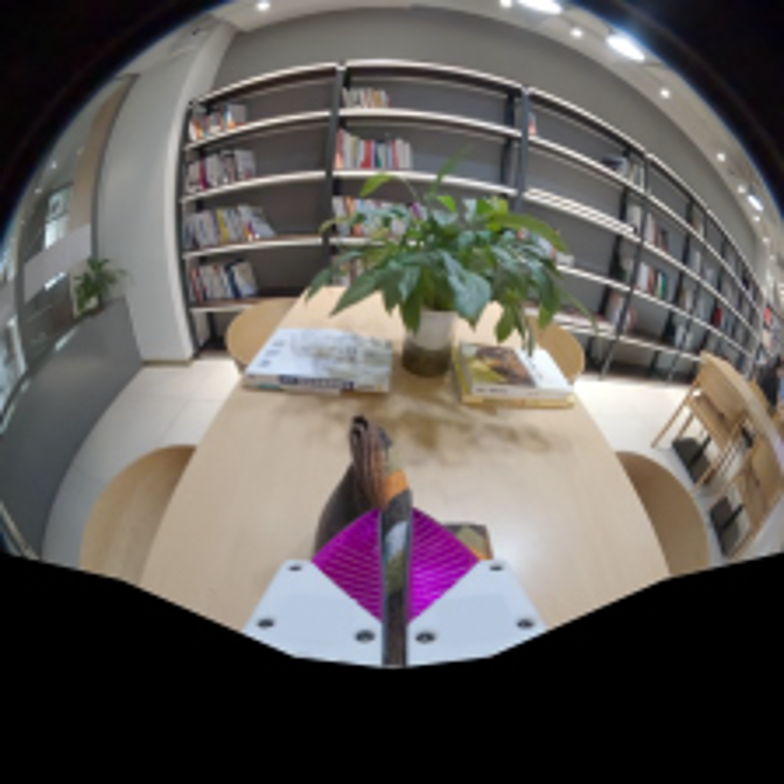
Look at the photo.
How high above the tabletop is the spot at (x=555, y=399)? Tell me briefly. Relative to the tabletop, the height of the spot at (x=555, y=399) is 1.8 centimetres.
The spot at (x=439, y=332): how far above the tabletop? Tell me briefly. The spot at (x=439, y=332) is 8.9 centimetres above the tabletop.
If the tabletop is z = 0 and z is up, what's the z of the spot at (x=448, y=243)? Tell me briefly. Relative to the tabletop, the height of the spot at (x=448, y=243) is 25.3 centimetres.
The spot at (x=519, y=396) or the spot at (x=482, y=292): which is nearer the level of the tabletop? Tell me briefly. Of the spot at (x=519, y=396) and the spot at (x=482, y=292), the spot at (x=519, y=396) is lower.
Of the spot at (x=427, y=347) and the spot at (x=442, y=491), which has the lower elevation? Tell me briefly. Of the spot at (x=427, y=347) and the spot at (x=442, y=491), the spot at (x=442, y=491) is lower.
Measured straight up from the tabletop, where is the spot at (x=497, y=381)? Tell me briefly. The spot at (x=497, y=381) is 3.9 centimetres above the tabletop.
